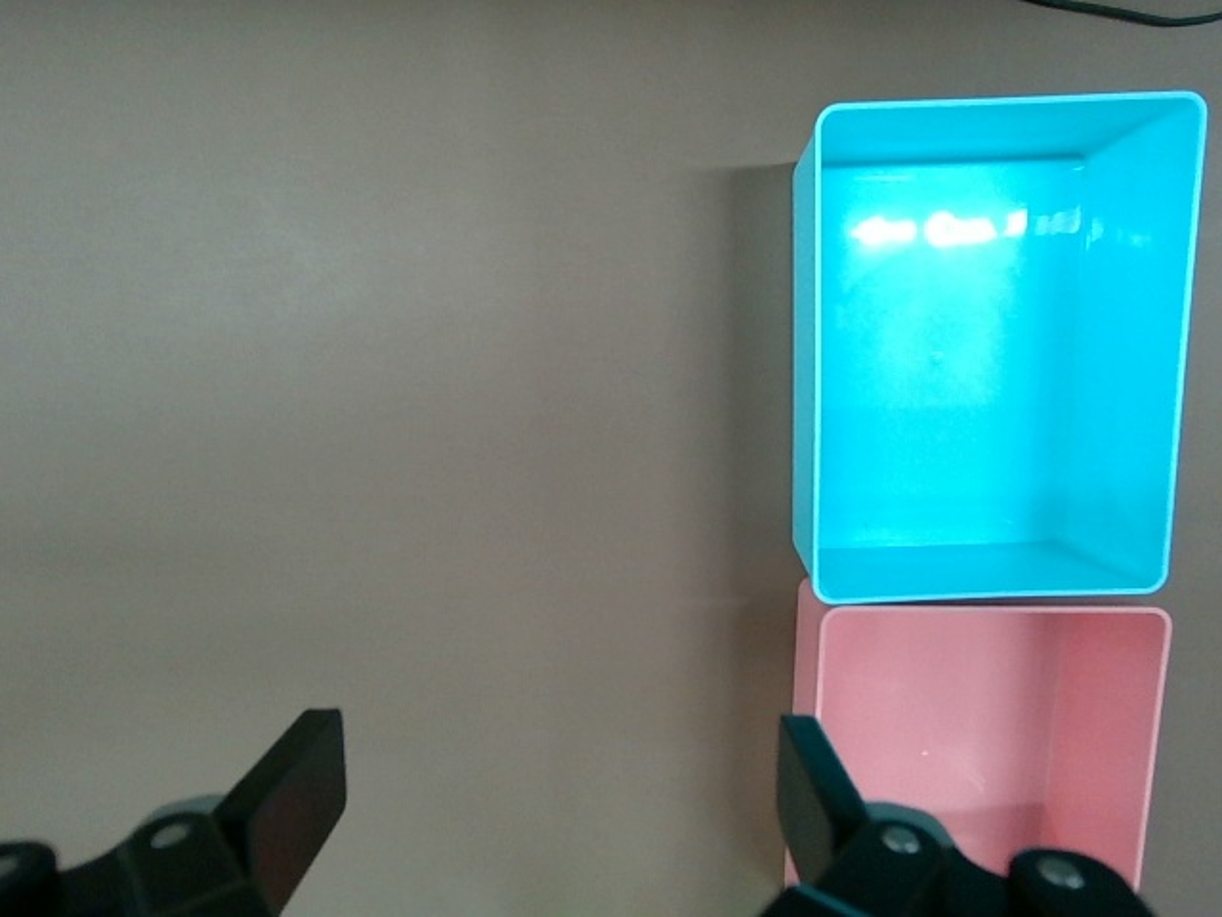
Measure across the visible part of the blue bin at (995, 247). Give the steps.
Actual size ≈ 31.6 cm
Edge pixels: (1000, 100), (1000, 595)
Apparent size = 595 - 100 = 495 px
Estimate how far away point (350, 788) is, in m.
0.625
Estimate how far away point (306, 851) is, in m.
0.132
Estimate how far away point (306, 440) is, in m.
0.581
